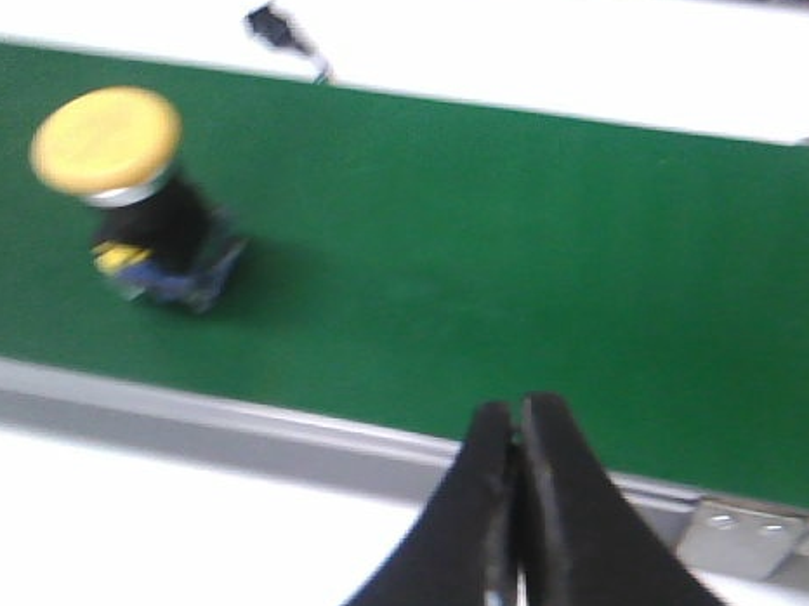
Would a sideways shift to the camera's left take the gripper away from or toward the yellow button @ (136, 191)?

toward

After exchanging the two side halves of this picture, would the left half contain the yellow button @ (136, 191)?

no

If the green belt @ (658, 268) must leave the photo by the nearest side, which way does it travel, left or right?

right

